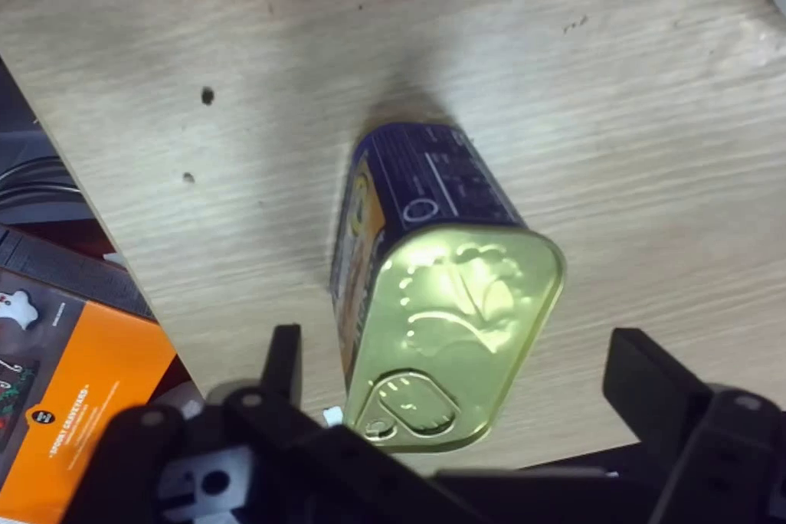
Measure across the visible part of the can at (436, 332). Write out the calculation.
Physical span ≈ 11.0 cm
Opposite edges: (415, 452), (470, 141)
Span in the image = √((470 - 415)² + (452 - 141)²) = 316 px
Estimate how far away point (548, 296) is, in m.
0.16
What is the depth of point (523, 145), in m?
0.22
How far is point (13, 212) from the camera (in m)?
0.47
